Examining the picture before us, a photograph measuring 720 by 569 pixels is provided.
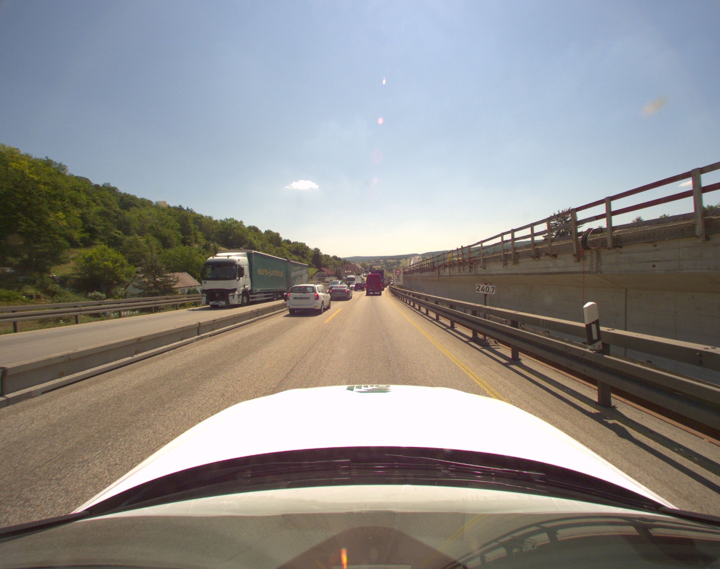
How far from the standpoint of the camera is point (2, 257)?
4870 centimetres

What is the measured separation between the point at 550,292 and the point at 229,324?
13978 mm

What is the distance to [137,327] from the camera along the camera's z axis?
10137 mm

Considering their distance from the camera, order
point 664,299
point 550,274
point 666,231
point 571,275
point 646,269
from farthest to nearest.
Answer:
1. point 550,274
2. point 571,275
3. point 664,299
4. point 646,269
5. point 666,231

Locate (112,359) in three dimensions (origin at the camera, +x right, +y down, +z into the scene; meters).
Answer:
(-4.71, 1.40, 5.02)

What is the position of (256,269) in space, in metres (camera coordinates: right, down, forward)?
(-8.34, -1.05, 20.75)

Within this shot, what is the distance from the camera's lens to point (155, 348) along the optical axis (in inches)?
237

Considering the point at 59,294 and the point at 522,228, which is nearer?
the point at 522,228

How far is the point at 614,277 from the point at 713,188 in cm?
342

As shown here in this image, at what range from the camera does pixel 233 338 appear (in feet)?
25.6

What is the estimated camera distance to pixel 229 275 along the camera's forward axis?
20482mm

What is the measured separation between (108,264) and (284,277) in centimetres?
4778

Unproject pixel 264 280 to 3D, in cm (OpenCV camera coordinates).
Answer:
(-826, -21, 2220)

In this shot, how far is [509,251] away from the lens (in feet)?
47.6

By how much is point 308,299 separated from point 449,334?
22.5ft

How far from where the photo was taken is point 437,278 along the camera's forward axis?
31.6 m

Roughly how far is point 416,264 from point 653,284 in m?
34.1

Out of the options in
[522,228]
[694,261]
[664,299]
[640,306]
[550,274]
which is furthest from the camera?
[522,228]

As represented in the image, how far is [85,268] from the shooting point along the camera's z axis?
169ft

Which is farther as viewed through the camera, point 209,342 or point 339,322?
point 339,322

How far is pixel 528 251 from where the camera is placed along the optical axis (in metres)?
12.7

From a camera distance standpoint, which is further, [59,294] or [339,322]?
[59,294]

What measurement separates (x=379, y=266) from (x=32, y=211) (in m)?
60.2
